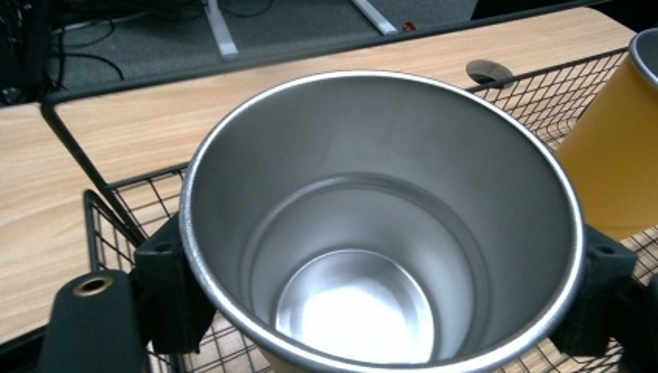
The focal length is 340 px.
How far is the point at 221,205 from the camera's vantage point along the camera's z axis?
7.4 centimetres

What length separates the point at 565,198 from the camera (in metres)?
0.06

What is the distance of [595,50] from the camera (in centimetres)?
38.8

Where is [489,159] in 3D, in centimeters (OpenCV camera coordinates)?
(3.9, -0.7, 8.2)

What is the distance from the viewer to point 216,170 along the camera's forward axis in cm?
7.1

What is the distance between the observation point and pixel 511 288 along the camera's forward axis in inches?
2.91

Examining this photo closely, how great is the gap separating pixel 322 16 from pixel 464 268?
1732mm

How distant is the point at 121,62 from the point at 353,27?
99.9 cm

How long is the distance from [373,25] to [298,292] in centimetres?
169.0

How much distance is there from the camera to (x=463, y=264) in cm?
10.0

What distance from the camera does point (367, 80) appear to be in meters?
0.09

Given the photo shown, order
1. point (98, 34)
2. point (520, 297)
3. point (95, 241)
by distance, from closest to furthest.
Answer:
point (520, 297)
point (95, 241)
point (98, 34)

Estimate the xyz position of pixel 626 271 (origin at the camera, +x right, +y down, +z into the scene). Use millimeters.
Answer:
(55, 15, 62)

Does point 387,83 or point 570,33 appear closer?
point 387,83

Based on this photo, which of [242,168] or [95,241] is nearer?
[242,168]

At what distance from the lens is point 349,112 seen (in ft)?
0.30

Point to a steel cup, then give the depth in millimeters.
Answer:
[373, 233], 129 millimeters

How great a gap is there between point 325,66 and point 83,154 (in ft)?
0.80
